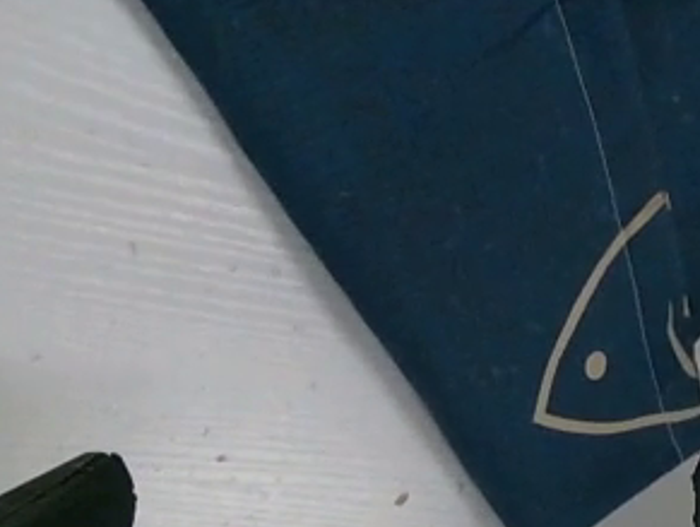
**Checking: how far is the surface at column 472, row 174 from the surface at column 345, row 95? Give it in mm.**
51 mm

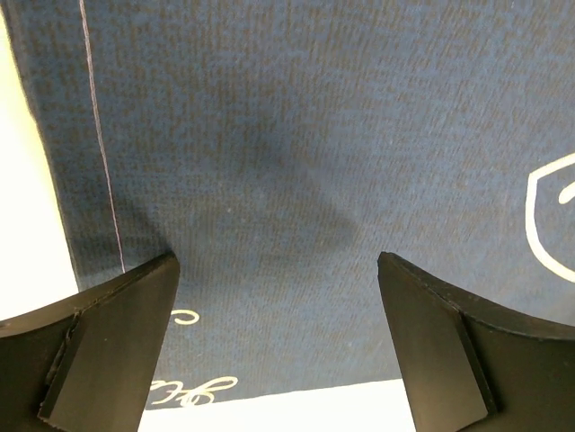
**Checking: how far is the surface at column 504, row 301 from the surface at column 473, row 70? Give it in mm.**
166 mm

